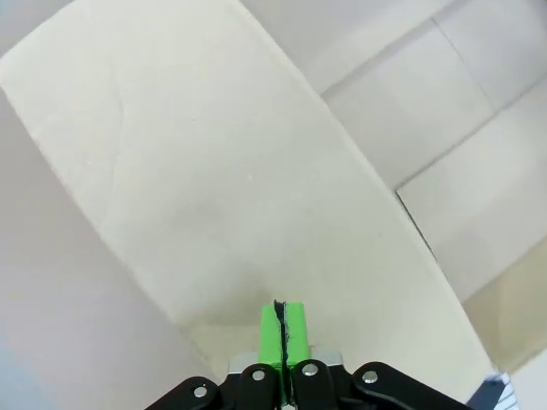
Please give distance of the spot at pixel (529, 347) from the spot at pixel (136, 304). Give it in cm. 34.2 cm
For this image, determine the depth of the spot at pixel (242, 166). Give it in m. 0.182 m
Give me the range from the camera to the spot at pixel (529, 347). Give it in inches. 8.3 in
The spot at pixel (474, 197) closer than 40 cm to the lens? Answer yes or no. Yes
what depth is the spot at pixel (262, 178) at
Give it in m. 0.184 m
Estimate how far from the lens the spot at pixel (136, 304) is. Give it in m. 0.341 m
